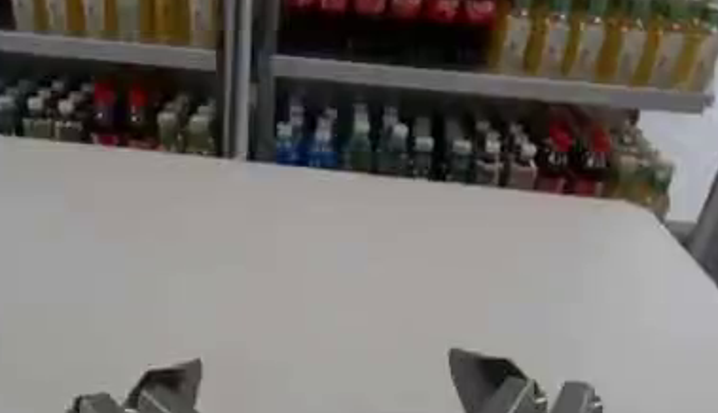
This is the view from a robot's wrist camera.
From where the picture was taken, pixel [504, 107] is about 154.5cm away.
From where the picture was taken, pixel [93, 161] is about 57.0cm away.
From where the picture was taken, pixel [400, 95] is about 153.6cm away.
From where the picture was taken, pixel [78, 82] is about 147.9cm away.
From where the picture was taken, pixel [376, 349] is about 38.1cm away.
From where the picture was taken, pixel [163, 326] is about 37.3cm away.
